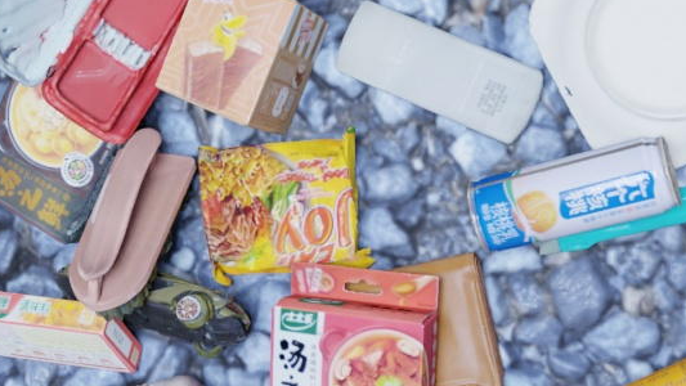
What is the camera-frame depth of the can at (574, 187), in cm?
81.0
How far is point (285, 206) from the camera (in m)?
0.862
